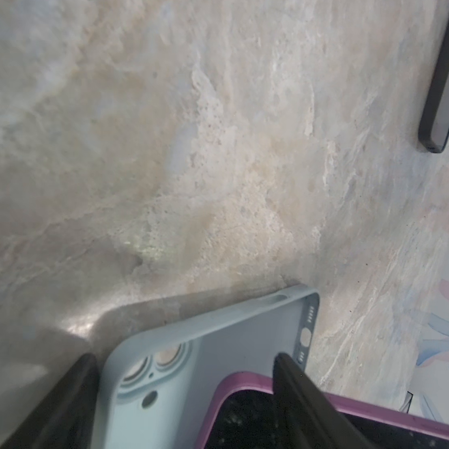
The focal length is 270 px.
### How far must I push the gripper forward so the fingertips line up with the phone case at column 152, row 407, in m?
0.007 m

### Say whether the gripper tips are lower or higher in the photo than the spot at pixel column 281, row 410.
Higher

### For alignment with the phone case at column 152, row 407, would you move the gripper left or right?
Left

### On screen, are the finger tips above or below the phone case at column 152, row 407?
Above

